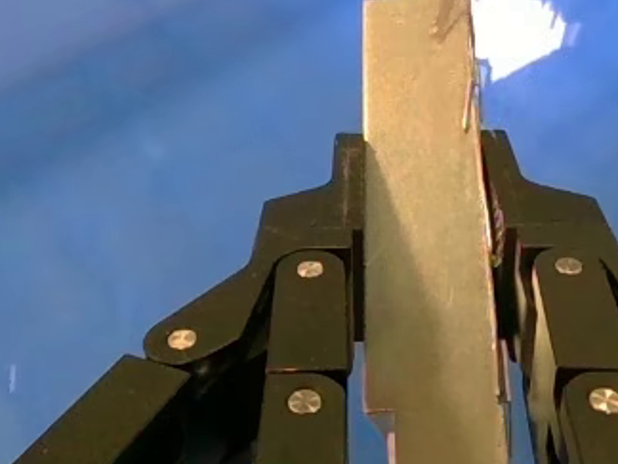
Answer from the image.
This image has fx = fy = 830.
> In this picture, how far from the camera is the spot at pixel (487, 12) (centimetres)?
Somewhere near 27.1 centimetres.
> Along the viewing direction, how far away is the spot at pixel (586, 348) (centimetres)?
Depth: 10.2 centimetres.
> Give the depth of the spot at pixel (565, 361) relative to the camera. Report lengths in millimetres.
It's 100 millimetres away.
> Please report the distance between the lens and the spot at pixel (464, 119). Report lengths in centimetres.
I'd say 15.2 centimetres.
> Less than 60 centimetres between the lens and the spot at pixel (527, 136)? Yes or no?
yes
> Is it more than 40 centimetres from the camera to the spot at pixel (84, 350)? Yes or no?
no
